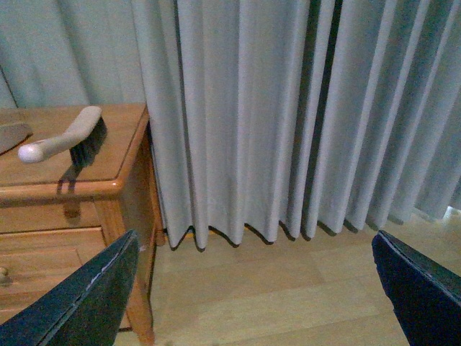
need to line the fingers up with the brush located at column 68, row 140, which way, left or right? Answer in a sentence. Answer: Relative to my fingers, the brush located at column 68, row 140 is on my left.
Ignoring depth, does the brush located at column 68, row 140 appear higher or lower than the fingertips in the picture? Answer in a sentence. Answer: The brush located at column 68, row 140 is higher in the picture.
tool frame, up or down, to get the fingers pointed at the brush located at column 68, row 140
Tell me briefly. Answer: You'd move down.
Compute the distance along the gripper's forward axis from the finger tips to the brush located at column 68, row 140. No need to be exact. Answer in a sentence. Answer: Along the gripper's pointing direction, the brush located at column 68, row 140 lies ahead of the fingertips by 31 cm.
